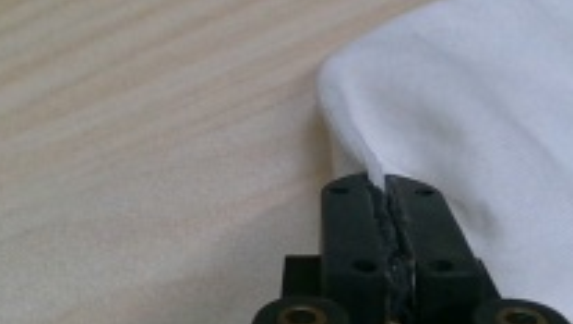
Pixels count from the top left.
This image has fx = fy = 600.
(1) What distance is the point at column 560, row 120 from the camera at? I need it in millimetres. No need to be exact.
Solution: 119 mm
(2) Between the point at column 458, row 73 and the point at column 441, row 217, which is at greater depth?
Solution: the point at column 458, row 73
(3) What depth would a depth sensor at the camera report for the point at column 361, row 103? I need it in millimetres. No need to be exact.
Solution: 114 mm
